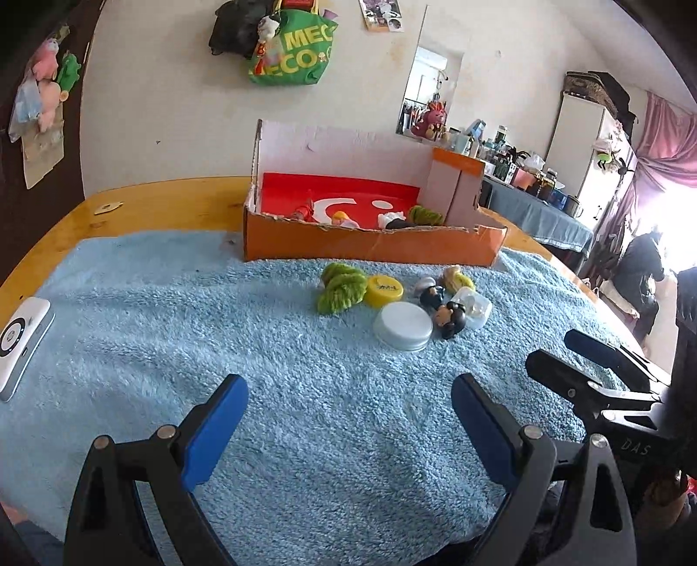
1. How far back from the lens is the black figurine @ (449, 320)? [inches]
Around 7.0 in.
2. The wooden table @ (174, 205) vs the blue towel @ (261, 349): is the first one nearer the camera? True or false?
false
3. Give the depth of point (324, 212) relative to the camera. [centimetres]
Looks like 31.9 cm.
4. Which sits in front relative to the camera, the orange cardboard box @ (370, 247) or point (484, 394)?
Point (484, 394) is in front.
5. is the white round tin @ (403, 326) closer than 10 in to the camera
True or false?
true
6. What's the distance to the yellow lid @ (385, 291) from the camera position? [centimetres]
Estimated at 19.4 cm.
